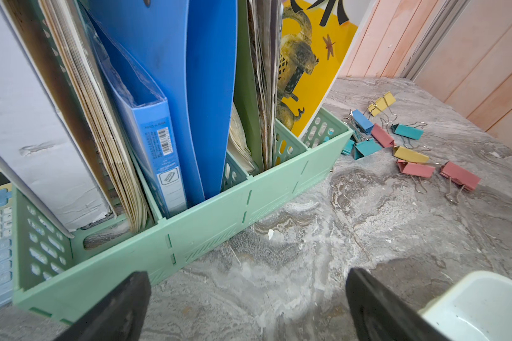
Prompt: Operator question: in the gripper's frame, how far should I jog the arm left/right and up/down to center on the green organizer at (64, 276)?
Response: The alignment correction needed for the green organizer at (64, 276) in the gripper's frame is 106 millimetres to the left and 24 millimetres down.

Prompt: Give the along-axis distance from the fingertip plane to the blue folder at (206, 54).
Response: It's 78 millimetres.

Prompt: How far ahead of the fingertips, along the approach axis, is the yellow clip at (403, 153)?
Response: About 272 millimetres along the axis.

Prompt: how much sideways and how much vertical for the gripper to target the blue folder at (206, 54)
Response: You'd go 25 millimetres to the left and 83 millimetres up.

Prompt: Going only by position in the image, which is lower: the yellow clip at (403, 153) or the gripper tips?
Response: The gripper tips are lower in the image.

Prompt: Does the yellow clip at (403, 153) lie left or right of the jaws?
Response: Should be right.

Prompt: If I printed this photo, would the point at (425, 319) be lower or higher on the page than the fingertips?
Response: In the photo, the point at (425, 319) appears lower than the fingertips.

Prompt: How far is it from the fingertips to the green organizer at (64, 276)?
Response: 110 millimetres from the fingertips.

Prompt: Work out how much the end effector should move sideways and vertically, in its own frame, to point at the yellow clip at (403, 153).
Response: Aligning the claw with the yellow clip at (403, 153) in the tool frame takes 277 millimetres to the right and 72 millimetres down.

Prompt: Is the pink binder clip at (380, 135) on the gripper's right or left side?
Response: Right, no doubt.

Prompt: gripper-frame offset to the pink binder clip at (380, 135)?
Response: The hand-frame displacement from the fingertips to the pink binder clip at (380, 135) is 259 millimetres to the right, 58 millimetres down and 320 millimetres forward.

